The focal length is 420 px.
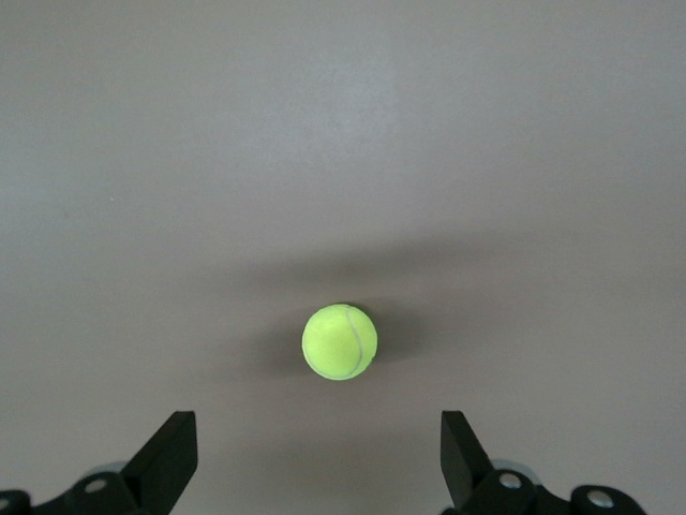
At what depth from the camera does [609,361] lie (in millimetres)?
392

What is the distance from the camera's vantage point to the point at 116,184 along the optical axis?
35.6 centimetres

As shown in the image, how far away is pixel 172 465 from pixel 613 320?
1.299 ft

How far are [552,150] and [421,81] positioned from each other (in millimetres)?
123

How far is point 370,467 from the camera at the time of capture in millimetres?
427

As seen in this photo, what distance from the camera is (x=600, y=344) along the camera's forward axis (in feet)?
1.28

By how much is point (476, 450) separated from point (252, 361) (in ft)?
1.01

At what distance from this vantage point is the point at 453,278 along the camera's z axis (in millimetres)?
378

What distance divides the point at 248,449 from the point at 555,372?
314mm

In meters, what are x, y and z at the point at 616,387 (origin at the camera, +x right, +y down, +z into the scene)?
(0.261, 0.121, 0.397)

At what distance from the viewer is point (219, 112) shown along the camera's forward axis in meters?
0.34

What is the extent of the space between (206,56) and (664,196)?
0.40 m

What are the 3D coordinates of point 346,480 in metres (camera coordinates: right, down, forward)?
(0.000, 0.227, 0.431)

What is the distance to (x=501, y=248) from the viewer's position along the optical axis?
36.9 cm

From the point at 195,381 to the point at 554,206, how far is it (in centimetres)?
36.7

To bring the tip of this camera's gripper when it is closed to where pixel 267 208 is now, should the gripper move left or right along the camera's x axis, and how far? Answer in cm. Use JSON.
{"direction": "left", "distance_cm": 5.8}

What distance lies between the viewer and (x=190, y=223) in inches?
14.28

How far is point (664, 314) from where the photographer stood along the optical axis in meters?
0.38

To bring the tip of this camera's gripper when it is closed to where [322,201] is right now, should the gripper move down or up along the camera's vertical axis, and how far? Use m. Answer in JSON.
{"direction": "up", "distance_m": 0.115}

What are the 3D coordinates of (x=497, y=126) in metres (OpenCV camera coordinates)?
(0.124, -0.112, 0.339)

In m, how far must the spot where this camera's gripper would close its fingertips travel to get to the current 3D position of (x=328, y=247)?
0.22

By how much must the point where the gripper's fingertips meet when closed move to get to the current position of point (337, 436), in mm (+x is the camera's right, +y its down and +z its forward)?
(1, 114, 257)
